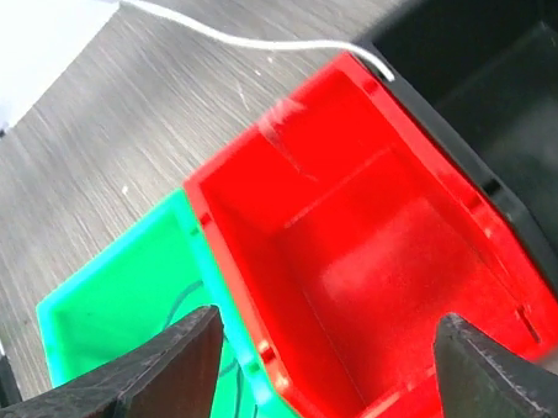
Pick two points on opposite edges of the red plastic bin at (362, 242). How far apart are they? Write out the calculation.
Real size ≈ 11.8 cm
Edge pixels: (253, 334), (470, 185)
Apparent size = sqrt((470 - 253)^2 + (334 - 185)^2) = 263 px
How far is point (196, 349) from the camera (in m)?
0.13
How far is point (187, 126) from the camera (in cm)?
44.7
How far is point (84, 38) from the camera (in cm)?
57.7
